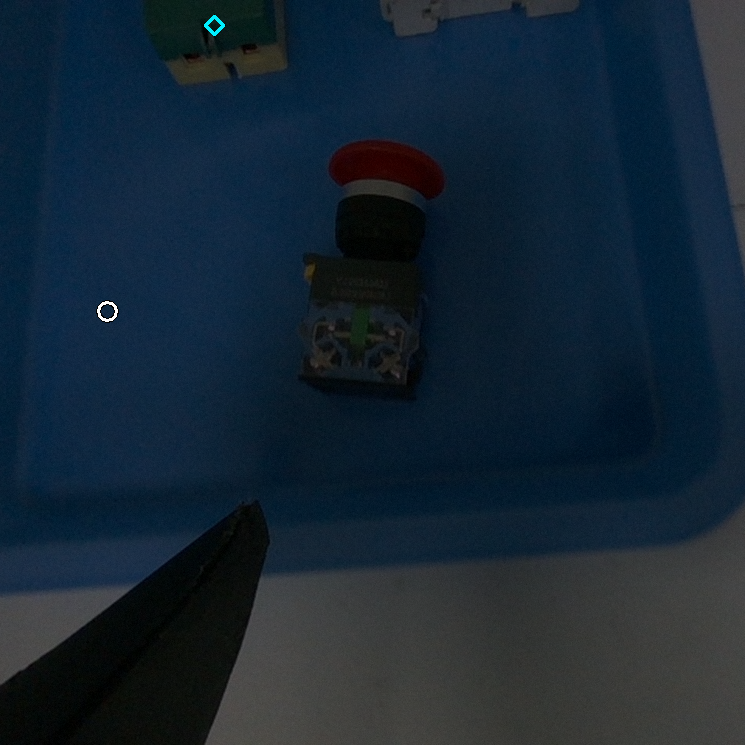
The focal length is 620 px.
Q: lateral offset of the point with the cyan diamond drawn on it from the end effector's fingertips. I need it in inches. Should be 3.4 in left.
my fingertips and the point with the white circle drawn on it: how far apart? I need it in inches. My estimate: 7.0 in.
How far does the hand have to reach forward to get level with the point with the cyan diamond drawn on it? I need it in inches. That'd be 6.3 in.
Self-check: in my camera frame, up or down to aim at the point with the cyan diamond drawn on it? The answer is up.
